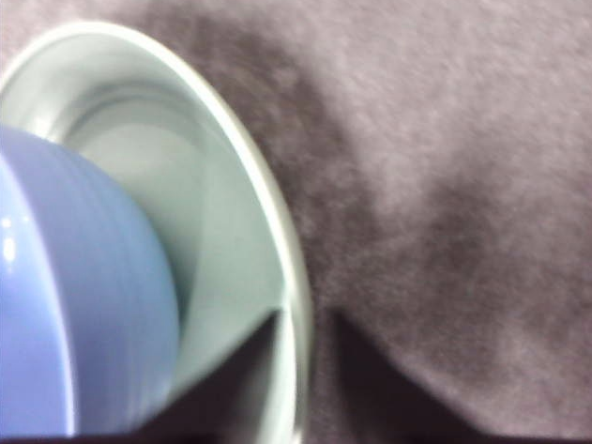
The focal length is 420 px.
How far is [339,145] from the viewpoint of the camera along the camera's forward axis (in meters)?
0.12

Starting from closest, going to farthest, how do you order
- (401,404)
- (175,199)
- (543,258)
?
(401,404)
(543,258)
(175,199)

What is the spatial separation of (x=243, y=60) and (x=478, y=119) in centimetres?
7.6

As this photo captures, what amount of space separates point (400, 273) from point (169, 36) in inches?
4.61

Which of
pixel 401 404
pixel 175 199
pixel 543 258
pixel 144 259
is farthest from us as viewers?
pixel 175 199

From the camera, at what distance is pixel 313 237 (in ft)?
0.43

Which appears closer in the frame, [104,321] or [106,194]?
[104,321]

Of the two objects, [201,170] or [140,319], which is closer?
[140,319]

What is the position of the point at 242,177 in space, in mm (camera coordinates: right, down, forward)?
(-16, -14, 130)

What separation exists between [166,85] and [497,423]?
13.5cm

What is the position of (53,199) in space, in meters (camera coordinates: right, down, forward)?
(-0.060, -0.006, 0.106)

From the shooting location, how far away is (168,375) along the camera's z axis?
0.13 meters

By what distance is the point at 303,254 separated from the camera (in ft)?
0.43

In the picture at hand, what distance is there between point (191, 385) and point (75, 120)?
0.13 metres

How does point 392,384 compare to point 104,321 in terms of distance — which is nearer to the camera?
point 392,384

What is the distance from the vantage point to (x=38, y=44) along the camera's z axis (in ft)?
0.50

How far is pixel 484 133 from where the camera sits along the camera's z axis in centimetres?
10.1

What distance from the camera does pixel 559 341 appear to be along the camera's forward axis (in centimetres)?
9.6

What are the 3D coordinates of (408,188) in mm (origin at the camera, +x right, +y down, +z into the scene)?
(30, -9, 112)

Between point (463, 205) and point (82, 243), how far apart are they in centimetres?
9.5

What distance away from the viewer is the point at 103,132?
0.529 ft

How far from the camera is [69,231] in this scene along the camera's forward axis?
105 mm

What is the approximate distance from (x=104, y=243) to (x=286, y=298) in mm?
52
